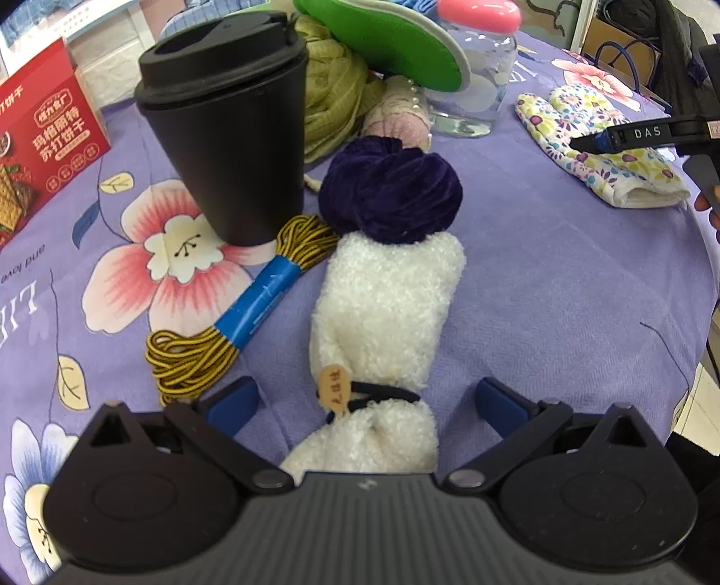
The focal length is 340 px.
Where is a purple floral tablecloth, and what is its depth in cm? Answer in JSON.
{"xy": [540, 270], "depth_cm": 17.8}
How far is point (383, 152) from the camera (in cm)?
16.6
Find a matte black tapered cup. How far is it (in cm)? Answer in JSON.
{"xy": [225, 122], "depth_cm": 11.4}
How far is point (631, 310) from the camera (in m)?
0.162
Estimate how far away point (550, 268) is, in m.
0.178
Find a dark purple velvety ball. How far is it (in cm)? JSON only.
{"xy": [392, 189], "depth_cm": 14.6}
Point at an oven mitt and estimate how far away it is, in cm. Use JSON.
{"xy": [616, 179], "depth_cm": 19.8}
